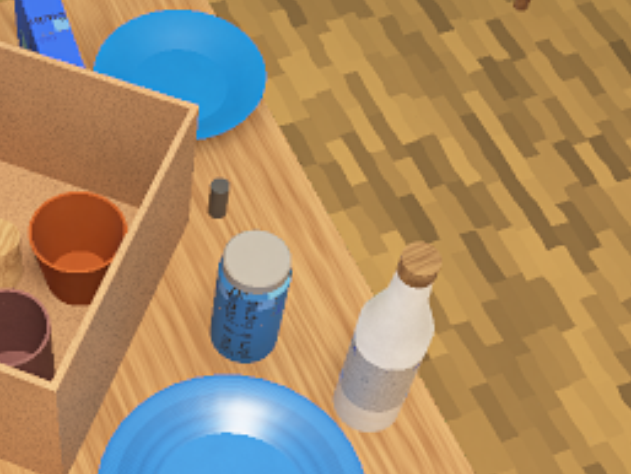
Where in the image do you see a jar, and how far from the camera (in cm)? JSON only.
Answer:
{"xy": [251, 295], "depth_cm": 103.7}

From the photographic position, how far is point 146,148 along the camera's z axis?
113.3 centimetres

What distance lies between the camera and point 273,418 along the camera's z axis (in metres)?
1.090

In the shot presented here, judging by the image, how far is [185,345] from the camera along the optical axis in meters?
1.133

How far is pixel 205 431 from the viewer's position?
1.080m

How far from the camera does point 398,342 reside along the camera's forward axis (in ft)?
3.243

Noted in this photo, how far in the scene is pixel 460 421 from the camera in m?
1.978
